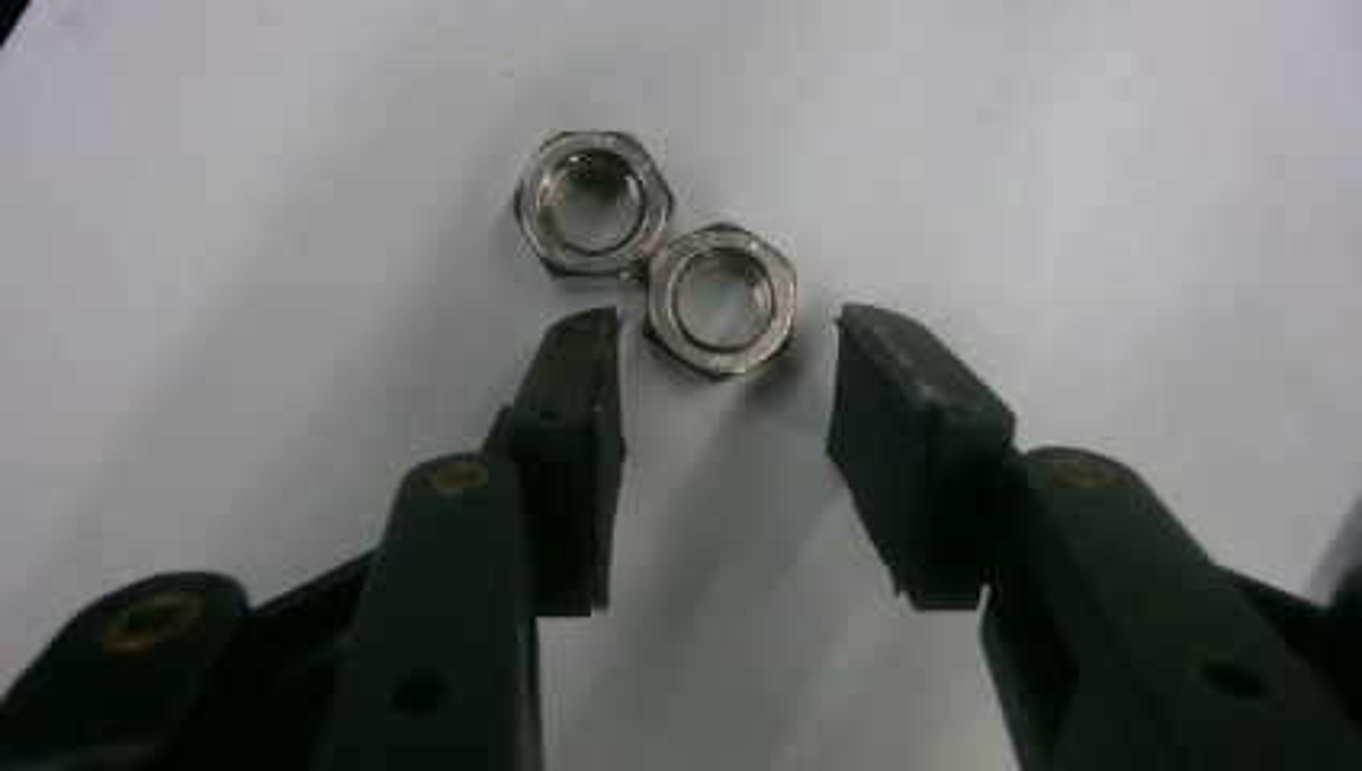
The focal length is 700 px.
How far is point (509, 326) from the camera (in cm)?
10.7
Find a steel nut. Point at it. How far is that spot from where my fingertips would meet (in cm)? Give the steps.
Where the fingertips would meet: pixel (735, 425), depth ≈ 11.2 cm
Steel nut: pixel (721, 248), depth ≈ 9.8 cm
Ahead = object depth - fingertip depth = 9.8 - 11.2 = -1.4 cm
Right of the fingertips ≈ -0.3 cm
Down from the fingertips ≈ -2.6 cm
Distance = √(ahead² + right² + down²) = √((-1.4)² + (-0.3)² + (-2.6)²) = 3.0 cm
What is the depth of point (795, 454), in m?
0.109
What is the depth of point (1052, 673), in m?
0.062
